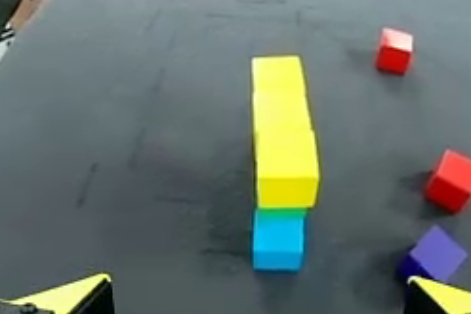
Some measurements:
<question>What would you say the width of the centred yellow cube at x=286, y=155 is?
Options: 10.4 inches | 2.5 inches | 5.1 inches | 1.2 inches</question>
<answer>1.2 inches</answer>
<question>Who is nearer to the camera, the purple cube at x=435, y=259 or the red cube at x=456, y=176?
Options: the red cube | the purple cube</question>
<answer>the purple cube</answer>
